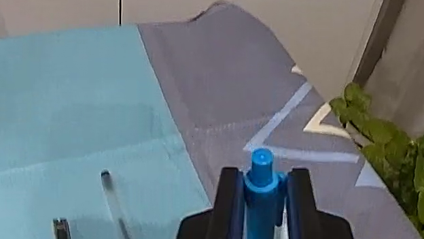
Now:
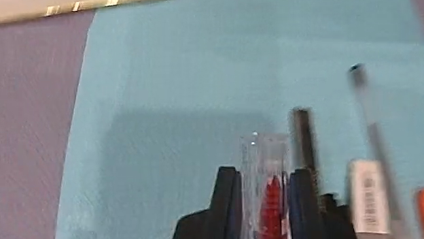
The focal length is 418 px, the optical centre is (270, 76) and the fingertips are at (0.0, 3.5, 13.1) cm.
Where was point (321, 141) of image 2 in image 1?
out of view
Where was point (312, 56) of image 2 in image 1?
[74, 171]
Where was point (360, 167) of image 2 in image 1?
out of view
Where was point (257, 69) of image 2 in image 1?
[30, 193]
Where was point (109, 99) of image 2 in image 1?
out of view
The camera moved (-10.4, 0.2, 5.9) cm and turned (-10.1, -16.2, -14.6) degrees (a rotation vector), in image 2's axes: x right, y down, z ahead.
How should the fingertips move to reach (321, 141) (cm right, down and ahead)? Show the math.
Same point in image 1: out of view, so can't triangulate
Depth ~ 24.1 cm
Right of the camera = (x - centre x) * depth / focal length = (321 - 270) * 24.1 / 418 = 2.9 cm
Down from the camera = (y - centre y) * depth / focal length = (141 - 76) * 24.1 / 418 = 3.7 cm
From the fingertips = (right, down, depth) - fingertips = (2.9, 3.7, 24.1) - (0.0, 3.5, 13.1) = (2.9, 0.2, 11.0) cm
Would the fingertips close on that exact spot? no
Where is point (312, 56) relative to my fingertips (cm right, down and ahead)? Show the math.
Same point in image 1: (74, 171)
Lens distortion: too large to triangulate
Depth ~ 27.9 cm
Right of the camera = (x - centre x) * depth / focal length = (312 - 270) * 27.9 / 418 = 2.8 cm
Down from the camera = (y - centre y) * depth / focal length = (56 - 76) * 27.9 / 418 = -1.3 cm
From the fingertips = (right, down, depth) - fingertips = (2.8, -1.3, 27.9) - (0.0, 3.5, 13.1) = (2.8, -4.8, 14.8) cm
Would the fingertips close on that exact spot? no
